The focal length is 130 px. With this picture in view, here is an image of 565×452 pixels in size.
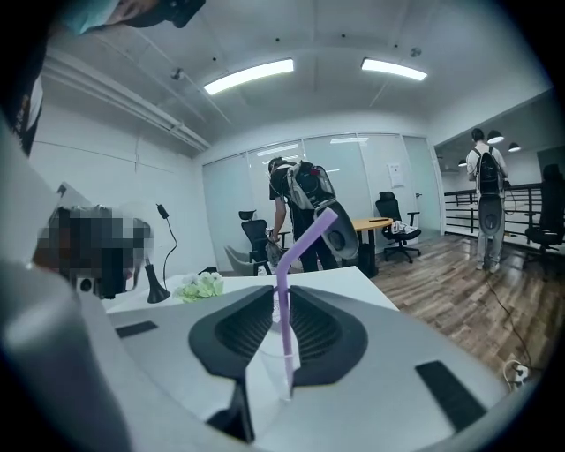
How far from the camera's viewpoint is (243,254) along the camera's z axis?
1.472m

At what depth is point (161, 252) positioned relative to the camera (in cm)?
161.2

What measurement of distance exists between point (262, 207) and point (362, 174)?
1.986 meters

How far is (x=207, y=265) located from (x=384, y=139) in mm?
4513

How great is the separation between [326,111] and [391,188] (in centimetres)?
200.4

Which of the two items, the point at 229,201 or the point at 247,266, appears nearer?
the point at 247,266

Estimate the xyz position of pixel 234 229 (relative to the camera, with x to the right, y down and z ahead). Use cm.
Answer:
(-97.0, 14.1, 258.7)

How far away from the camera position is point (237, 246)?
2.606 meters

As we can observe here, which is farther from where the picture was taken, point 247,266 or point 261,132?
point 261,132

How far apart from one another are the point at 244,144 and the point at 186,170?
1363 millimetres

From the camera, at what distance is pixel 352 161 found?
86.38 inches

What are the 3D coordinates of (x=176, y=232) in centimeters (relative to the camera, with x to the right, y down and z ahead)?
(-185.5, 18.4, 195.2)

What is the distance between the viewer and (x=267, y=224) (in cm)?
249.4

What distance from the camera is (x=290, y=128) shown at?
7.513ft

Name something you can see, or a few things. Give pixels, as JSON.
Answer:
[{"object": "purple straw", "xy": [283, 340]}]

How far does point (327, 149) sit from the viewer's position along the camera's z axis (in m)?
2.245

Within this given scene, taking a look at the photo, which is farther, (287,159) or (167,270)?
(287,159)

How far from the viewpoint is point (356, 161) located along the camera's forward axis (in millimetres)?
2182
